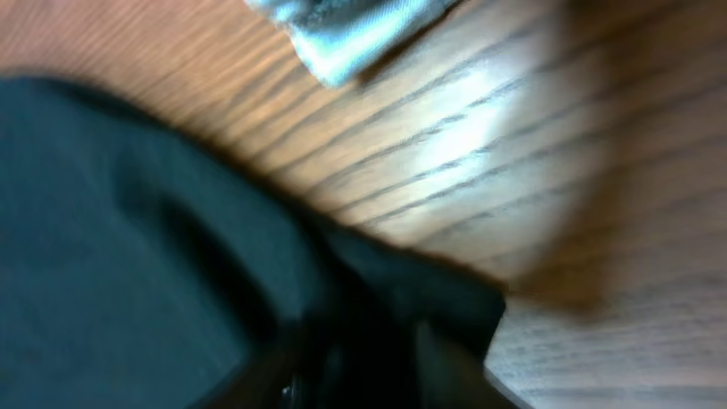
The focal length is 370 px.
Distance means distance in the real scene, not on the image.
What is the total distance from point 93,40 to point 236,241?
0.118 m

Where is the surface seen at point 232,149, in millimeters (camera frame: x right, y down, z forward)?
(-48, -20, 139)

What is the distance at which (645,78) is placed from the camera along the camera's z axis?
84 mm

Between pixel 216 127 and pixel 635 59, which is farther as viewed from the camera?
pixel 216 127

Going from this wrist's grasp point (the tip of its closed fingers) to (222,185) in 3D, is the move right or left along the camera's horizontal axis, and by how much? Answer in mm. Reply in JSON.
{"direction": "left", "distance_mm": 50}

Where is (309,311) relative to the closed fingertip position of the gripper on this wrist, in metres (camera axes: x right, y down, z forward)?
(-0.017, 0.001, 0.028)

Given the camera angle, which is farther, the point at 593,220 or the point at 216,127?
the point at 216,127

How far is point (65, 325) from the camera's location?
204mm

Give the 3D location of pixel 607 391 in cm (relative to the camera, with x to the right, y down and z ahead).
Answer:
(6.6, 5.0, 9.8)

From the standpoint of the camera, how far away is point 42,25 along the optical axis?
0.581ft

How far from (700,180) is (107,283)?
228 mm

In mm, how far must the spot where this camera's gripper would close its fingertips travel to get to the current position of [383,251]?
31

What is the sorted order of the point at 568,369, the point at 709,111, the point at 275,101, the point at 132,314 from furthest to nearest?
the point at 132,314
the point at 275,101
the point at 568,369
the point at 709,111

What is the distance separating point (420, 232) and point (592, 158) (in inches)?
1.93

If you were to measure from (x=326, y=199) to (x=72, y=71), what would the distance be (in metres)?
0.148

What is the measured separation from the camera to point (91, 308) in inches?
7.47

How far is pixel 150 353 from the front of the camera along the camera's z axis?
17.5 centimetres

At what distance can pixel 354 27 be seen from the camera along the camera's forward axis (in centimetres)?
9.2

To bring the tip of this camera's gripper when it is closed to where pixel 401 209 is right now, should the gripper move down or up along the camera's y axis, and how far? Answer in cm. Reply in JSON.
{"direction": "up", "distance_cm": 3.3}

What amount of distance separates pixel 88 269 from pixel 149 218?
73 mm

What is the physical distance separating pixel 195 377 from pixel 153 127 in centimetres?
11.0

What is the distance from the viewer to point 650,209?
87mm

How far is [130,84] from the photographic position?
0.518ft

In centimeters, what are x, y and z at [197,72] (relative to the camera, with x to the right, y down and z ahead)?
(-6.3, -5.0, 14.1)

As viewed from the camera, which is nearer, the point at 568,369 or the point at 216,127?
the point at 568,369

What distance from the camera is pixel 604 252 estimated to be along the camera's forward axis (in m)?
0.093

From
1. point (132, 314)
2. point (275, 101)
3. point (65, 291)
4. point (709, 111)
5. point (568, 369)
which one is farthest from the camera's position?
point (65, 291)
